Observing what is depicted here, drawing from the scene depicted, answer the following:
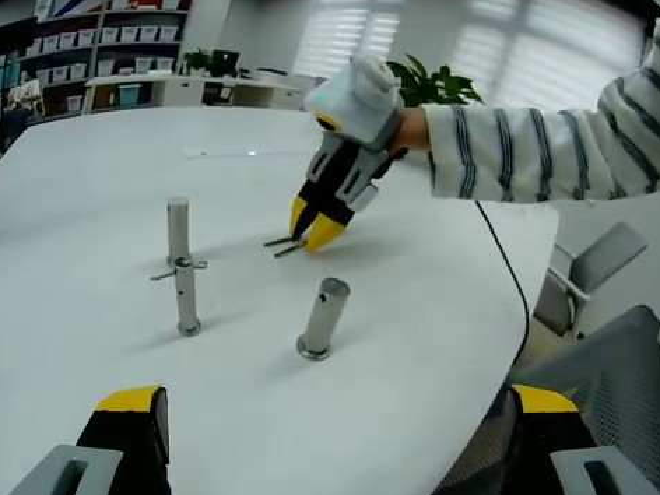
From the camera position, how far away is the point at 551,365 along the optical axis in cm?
20.5

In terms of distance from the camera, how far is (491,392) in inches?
8.71

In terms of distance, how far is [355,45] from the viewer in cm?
290.8

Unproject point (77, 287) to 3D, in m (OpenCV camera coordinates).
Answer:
(-0.223, 0.031, 0.190)

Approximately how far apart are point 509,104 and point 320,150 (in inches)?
96.22

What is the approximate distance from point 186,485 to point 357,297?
22.5cm

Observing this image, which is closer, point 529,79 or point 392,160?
point 392,160

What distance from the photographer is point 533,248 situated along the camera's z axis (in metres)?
0.62

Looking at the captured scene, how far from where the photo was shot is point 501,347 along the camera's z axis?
0.28 m

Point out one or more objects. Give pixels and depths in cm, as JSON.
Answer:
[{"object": "grey-and-white striped sleeve", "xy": [520, 160], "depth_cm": 26.0}]

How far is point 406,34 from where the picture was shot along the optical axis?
2.43 metres

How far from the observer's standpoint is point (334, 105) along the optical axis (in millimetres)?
230

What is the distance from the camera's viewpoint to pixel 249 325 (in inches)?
8.85

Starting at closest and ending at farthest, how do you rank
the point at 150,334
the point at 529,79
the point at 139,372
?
the point at 139,372 → the point at 150,334 → the point at 529,79

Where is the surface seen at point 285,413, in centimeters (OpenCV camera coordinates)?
(-2.9, 10.7, 17.0)

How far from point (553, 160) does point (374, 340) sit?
0.27m

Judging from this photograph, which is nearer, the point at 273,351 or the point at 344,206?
the point at 273,351

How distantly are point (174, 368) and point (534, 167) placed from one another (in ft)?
1.24
